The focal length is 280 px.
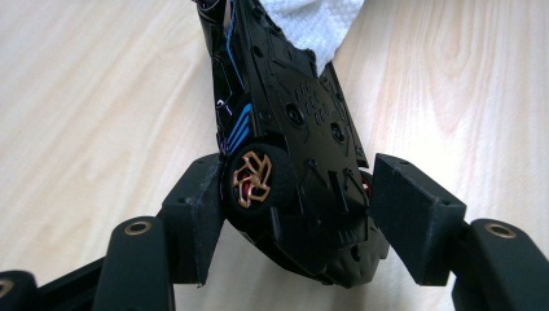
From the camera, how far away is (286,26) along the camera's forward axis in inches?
4.75

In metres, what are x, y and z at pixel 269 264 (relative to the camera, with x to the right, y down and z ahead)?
(-0.002, 0.049, 0.127)

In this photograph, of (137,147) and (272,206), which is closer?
(272,206)

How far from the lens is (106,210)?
15.0 centimetres

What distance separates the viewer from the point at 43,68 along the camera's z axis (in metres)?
0.209

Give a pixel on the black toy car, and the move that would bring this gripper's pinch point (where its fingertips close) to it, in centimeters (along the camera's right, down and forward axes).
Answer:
(291, 149), offset (-0.5, -0.9, -3.2)

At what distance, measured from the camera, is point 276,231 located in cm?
6.8

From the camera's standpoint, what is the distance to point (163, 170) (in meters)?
0.156

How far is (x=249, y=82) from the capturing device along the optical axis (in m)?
0.084

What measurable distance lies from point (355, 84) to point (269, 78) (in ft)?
0.288

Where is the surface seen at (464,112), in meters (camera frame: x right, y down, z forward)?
(0.100, -0.023, 0.147)

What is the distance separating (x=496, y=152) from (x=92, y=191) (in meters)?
0.212

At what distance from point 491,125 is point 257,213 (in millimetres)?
137

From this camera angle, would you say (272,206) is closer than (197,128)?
Yes

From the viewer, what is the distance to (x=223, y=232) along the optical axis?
135 millimetres

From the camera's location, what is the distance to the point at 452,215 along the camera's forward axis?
0.062 metres

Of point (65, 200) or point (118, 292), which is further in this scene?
point (65, 200)

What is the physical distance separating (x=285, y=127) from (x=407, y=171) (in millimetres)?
36
